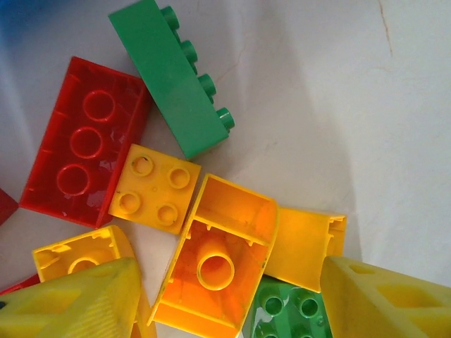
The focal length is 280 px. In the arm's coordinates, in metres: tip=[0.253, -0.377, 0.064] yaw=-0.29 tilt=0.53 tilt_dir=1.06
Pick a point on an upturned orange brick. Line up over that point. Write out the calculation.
Upturned orange brick: at (215, 267)
Going straight down, the gripper lands at: (228, 267)
Error right in the picture: about -0.005 m
Error up in the picture: about 0.000 m
Picture right, in the arm's axes = (cos(yaw), sin(yaw)) = (cos(-0.29), sin(-0.29)) = (0.958, -0.286)
Picture up, in the arm's axes = (-sin(yaw), cos(yaw)) = (0.286, 0.958)
Move = error right * picture right + error up * picture up = -0.005 * (0.958, -0.286) + 0.000 * (0.286, 0.958) = (-0.005, 0.001) m
New position = tip + move = (0.253, -0.377) + (-0.005, 0.001) = (0.248, -0.376) m
Length of the move = sqrt((-0.005)^2 + 0.001^2) = 0.005 m
Lined up before the move (within 0.02 m)? 0.005 < 0.02, so yes
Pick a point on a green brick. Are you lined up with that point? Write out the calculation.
Green brick: at (285, 313)
Going straight down, the gripper lands at: (228, 267)
Error right in the picture: about 0.027 m
Error up in the picture: about -0.027 m
Picture right, in the arm's axes = (cos(yaw), sin(yaw)) = (cos(-0.29), sin(-0.29)) = (0.958, -0.286)
Picture up, in the arm's axes = (-sin(yaw), cos(yaw)) = (0.286, 0.958)
Move = error right * picture right + error up * picture up = 0.027 * (0.958, -0.286) + (-0.027) * (0.286, 0.958) = (0.018, -0.034) m
New position = tip + move = (0.253, -0.377) + (0.018, -0.034) = (0.271, -0.411) m
Length of the move = sqrt(0.018^2 + (-0.034)^2) = 0.038 m
Lined up (within 0.02 m)? 0.038 >= 0.02, so no
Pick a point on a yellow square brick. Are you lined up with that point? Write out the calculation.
Yellow square brick: at (156, 186)
Going straight down, the gripper lands at: (228, 267)
Error right in the picture: about -0.029 m
Error up in the picture: about 0.029 m
Picture right, in the arm's axes = (cos(yaw), sin(yaw)) = (cos(-0.29), sin(-0.29)) = (0.958, -0.286)
Picture up, in the arm's axes = (-sin(yaw), cos(yaw)) = (0.286, 0.958)
Move = error right * picture right + error up * picture up = -0.029 * (0.958, -0.286) + 0.029 * (0.286, 0.958) = (-0.019, 0.036) m
New position = tip + move = (0.253, -0.377) + (-0.019, 0.036) = (0.234, -0.341) m
Length of the move = sqrt((-0.019)^2 + 0.036^2) = 0.041 m
Lined up (within 0.02 m)? 0.041 >= 0.02, so no
